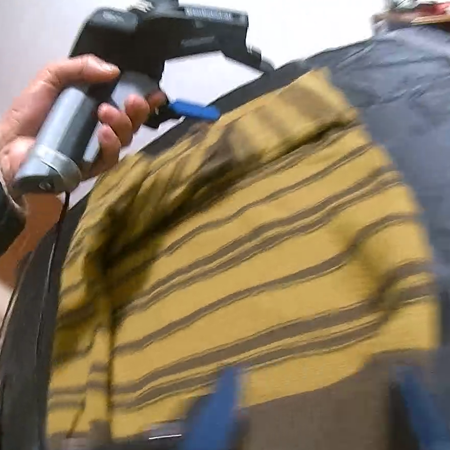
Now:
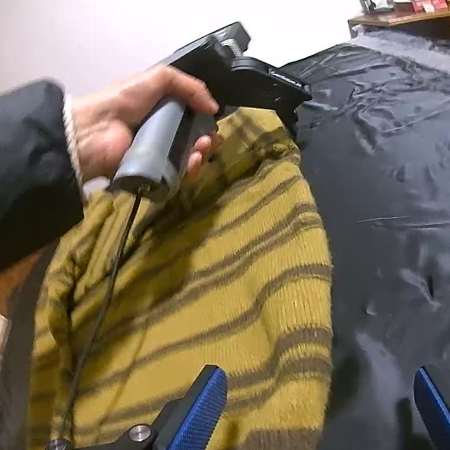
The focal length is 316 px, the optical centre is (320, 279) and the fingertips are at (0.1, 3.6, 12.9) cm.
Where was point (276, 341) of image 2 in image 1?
[386, 273]
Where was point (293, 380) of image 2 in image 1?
[414, 303]
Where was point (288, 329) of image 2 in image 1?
[401, 261]
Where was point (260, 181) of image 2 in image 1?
[330, 146]
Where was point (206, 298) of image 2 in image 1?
[284, 245]
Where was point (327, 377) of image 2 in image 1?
[441, 303]
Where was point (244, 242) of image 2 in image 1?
[325, 196]
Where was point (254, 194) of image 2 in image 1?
[325, 156]
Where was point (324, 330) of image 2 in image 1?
[433, 264]
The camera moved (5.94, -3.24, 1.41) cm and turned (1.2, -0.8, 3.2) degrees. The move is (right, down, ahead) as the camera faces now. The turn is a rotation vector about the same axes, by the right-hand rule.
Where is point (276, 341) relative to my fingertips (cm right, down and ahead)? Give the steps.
Same point in image 1: (386, 273)
Lens distortion: small
With the camera's turn undone = (386, 273) rotated by (-1.2, 0.8, -3.2) degrees = (390, 276)
Parallax in x = 390 - 276 = 114 px
Pixels from centre = 390 - 320 = 70 px
Depth = (focal length × move right - pixels from centre × move ahead) / parallax = (316 × 5.94 - 70 × 1.41) / 114 = (1877.04 - 98.7) / 114 = 1778.34 / 114 = 15.6 cm
Right of the camera = (x - centre x) × depth / focal length = (276 - 320) × 15.6 / 316 = -2.2 cm
Down from the camera = (y - centre y) × depth / focal length = (341 - 279) × 15.6 / 316 = 3.1 cm
From the fingertips = (right, down, depth) - fingertips = (-2.2, 3.1, 15.6) - (0.1, 3.6, 12.9) = (-2.3, -0.5, 2.7) cm
Would the fingertips close on that exact spot? no
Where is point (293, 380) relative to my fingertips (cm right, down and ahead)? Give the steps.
Same point in image 1: (414, 303)
Lens distortion: small
With the camera's turn undone = (414, 303) rotated by (-1.2, 0.8, -3.2) degrees = (420, 304)
Parallax in x = 420 - 293 = 127 px
Pixels from centre = 420 - 320 = 100 px
Depth = (focal length × move right - pixels from centre × move ahead) / parallax = (316 × 5.94 - 100 × 1.41) / 127 = (1877.04 - 141) / 127 = 1736.04 / 127 = 13.7 cm
Right of the camera = (x - centre x) × depth / focal length = (293 - 320) × 13.7 / 316 = -1.2 cm
Down from the camera = (y - centre y) × depth / focal length = (380 - 279) × 13.7 / 316 = 4.4 cm
From the fingertips = (right, down, depth) - fingertips = (-1.2, 4.4, 13.7) - (0.1, 3.6, 12.9) = (-1.3, 0.8, 0.8) cm
Would the fingertips close on that exact spot? maybe
